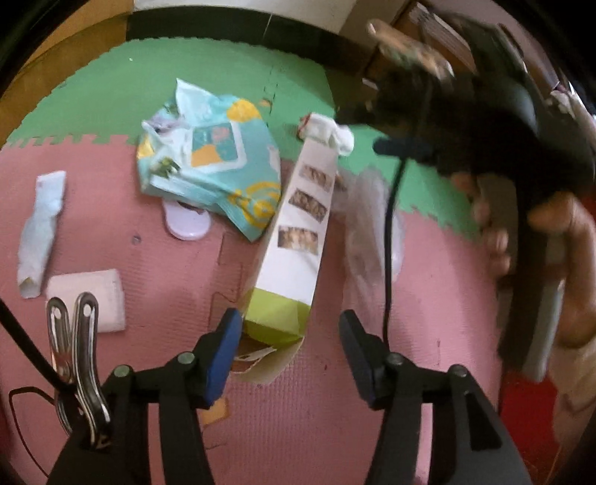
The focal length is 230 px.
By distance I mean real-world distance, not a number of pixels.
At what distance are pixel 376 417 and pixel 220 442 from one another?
14.8 cm

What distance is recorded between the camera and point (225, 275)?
186 mm

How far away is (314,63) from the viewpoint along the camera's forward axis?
1.650ft

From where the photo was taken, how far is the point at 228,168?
18.8 cm

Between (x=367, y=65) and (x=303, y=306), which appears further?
(x=367, y=65)

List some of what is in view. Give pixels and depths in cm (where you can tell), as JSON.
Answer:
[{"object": "long white carton", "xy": [298, 238], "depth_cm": 15.6}, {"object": "small blue-white wrapper", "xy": [38, 232]}, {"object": "crumpled light-blue wipes pack", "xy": [216, 175], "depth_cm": 17.9}, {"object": "pale pink block", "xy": [110, 301], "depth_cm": 13.4}]

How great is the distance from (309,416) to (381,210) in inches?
7.42

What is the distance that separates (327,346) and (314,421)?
0.232 ft

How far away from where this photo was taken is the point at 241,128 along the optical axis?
0.740ft

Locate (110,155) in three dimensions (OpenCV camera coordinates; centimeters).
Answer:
(-21.0, -11.6, 18.9)

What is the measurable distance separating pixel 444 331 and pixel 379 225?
198mm

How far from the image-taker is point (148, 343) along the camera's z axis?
0.143m

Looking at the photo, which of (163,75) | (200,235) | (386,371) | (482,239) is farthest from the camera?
(482,239)

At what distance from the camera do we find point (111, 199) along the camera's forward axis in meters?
0.173

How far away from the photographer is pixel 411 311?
0.777 ft

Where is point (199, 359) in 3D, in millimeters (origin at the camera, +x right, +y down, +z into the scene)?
(-33, 39, 74)

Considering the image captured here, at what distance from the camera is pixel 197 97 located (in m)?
0.210

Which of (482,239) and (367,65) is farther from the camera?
(482,239)
